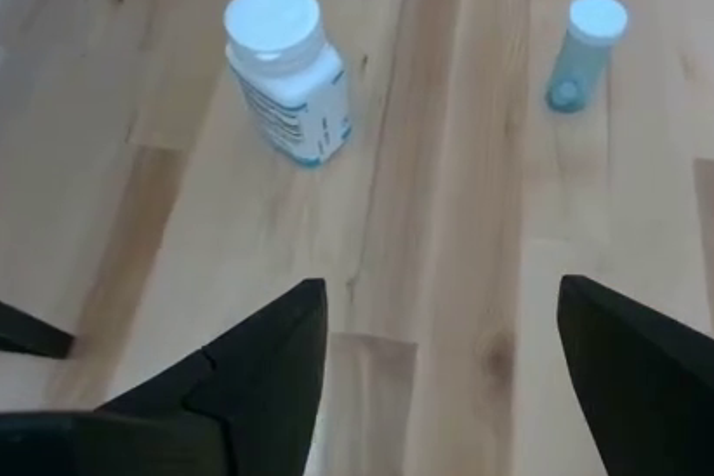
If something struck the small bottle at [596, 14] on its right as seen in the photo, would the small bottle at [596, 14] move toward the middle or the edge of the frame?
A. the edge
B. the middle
B
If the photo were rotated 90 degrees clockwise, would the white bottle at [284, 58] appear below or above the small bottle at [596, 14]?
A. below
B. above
B
